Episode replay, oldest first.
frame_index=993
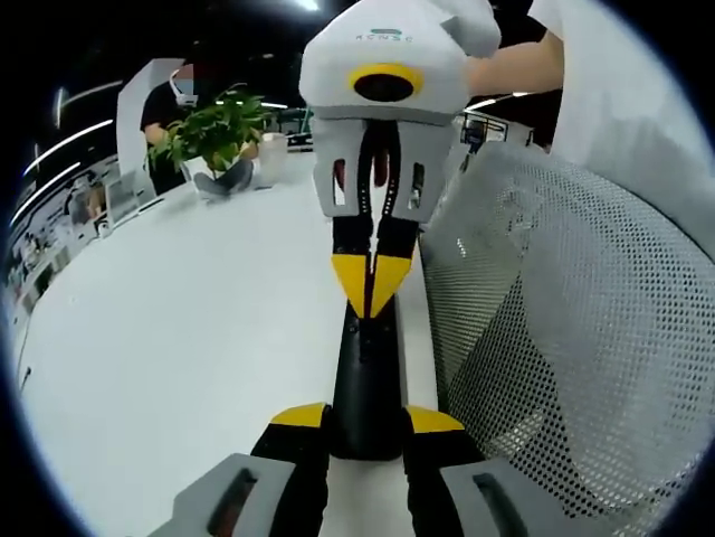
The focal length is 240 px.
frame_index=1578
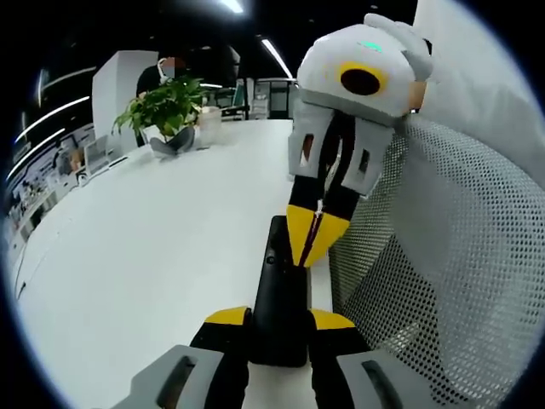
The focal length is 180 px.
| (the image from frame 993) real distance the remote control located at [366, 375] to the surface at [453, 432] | 2.9 inches |
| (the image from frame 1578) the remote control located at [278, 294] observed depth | 5.0 inches |
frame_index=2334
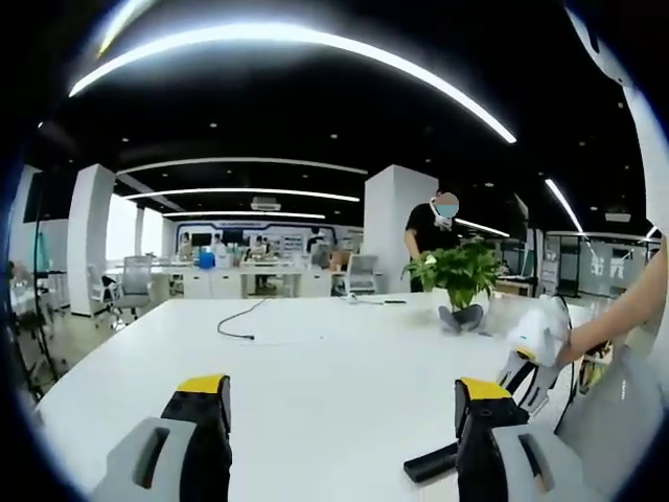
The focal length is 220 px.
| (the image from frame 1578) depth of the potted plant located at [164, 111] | 17.2 inches |
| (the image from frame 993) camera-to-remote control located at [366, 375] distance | 5.5 inches |
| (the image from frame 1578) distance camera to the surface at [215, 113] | 19.8 inches |
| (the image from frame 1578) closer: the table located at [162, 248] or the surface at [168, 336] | The surface at [168, 336] |
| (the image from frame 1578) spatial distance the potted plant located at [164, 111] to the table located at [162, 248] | 21.8 inches |
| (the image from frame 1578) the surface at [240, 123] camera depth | 46.5 inches |
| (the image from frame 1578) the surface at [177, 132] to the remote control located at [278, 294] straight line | 26.1 inches |
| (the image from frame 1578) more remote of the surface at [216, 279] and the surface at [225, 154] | The surface at [225, 154] |
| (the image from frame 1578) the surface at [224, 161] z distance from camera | 16.3 inches |
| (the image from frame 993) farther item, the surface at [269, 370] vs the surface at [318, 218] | The surface at [318, 218] |
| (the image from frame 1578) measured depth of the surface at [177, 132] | 20.4 inches |
